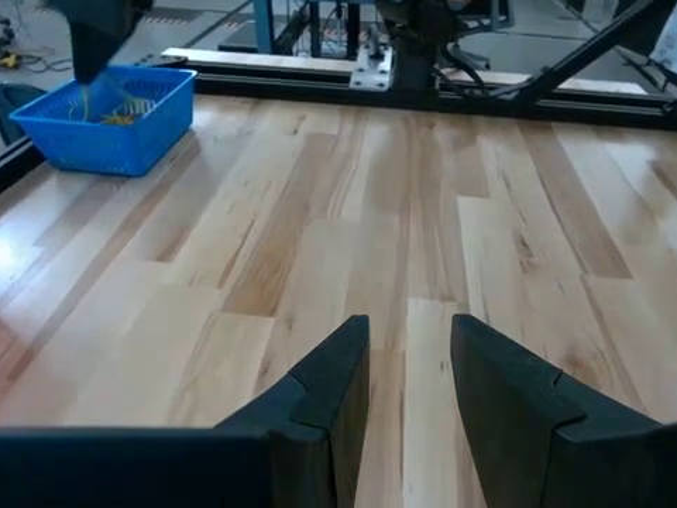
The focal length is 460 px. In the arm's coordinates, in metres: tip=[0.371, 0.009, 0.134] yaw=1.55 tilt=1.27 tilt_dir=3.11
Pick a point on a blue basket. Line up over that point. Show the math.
Blue basket: pixel (90, 147)
Going straight down, the gripper lands: below the picture
Offset right in the picture ≈ -0.262 m
Offset up in the picture ≈ 0.309 m
Picture right, in the arm's axes = (cos(yaw), sin(yaw)) = (cos(1.55), sin(1.55)) = (0.021, 1.000)
Picture up, in the arm's axes = (-sin(yaw), cos(yaw)) = (-1.000, 0.021)
Move = offset right * picture right + offset up * picture up = -0.262 * (0.021, 1.000) + 0.309 * (-1.000, 0.021) = (-0.315, -0.256) m
Target = tip + move = (0.371, 0.009) + (-0.315, -0.256) = (0.056, -0.247) m
Length of the move = sqrt((-0.315)^2 + (-0.256)^2) = 0.406 m
Already lined up (within 0.02 m)? 0.406 >= 0.02, so no
